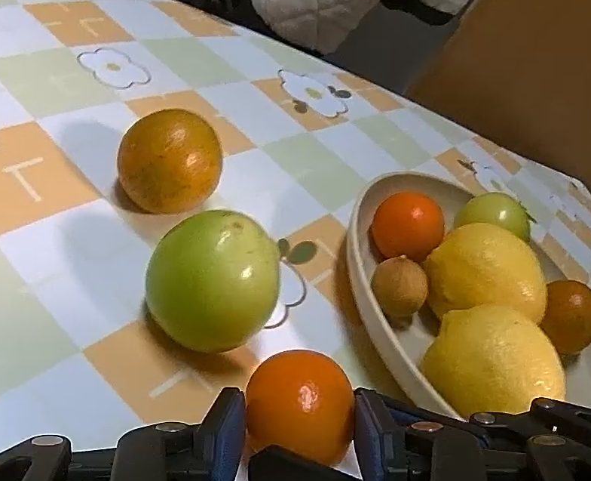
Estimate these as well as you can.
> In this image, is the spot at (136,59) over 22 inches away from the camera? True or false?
False.
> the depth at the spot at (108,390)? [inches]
About 7 inches from the camera.
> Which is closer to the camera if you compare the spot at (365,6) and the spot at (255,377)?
The spot at (255,377).
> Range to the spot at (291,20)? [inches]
Roughly 31 inches.
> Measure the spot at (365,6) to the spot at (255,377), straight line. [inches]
Close to 29 inches.
